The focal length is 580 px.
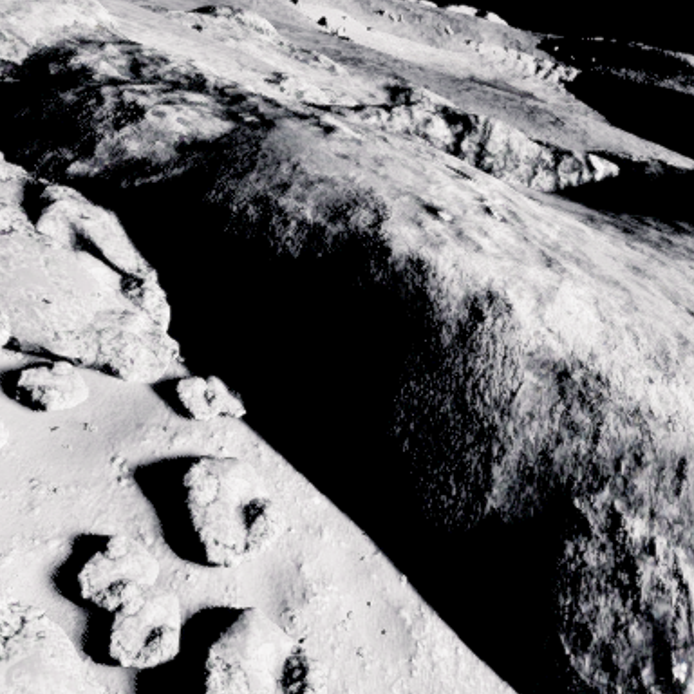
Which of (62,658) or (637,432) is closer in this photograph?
(62,658)

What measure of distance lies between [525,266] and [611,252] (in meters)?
5.33

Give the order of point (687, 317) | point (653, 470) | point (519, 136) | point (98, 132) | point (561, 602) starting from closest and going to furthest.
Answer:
point (561, 602) → point (653, 470) → point (98, 132) → point (687, 317) → point (519, 136)

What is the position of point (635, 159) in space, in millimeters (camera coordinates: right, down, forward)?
(13029, -8462, 24681)

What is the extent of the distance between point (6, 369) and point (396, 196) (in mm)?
4916

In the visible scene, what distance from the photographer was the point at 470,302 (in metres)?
6.42

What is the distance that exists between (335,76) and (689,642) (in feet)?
113

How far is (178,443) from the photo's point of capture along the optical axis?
5596mm

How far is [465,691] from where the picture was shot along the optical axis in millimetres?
5441

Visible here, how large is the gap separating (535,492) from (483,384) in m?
1.18

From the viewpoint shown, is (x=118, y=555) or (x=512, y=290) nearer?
(x=118, y=555)

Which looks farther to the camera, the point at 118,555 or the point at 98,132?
the point at 98,132

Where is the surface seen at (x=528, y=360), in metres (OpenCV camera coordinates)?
(2.00, 0.11, 6.36)

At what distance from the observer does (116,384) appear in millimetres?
5702

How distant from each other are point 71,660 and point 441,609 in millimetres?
3478

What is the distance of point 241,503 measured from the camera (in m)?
5.24

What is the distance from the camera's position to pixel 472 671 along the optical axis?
5.65 m

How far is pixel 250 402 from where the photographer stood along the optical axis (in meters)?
6.41

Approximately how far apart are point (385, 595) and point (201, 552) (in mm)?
1865

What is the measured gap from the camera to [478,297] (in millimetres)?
6471

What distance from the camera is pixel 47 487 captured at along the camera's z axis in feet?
15.1

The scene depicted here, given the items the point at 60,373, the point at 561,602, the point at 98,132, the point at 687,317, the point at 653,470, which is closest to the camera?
the point at 60,373

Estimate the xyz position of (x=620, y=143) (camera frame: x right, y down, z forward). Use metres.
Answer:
(24.05, -17.86, 47.78)
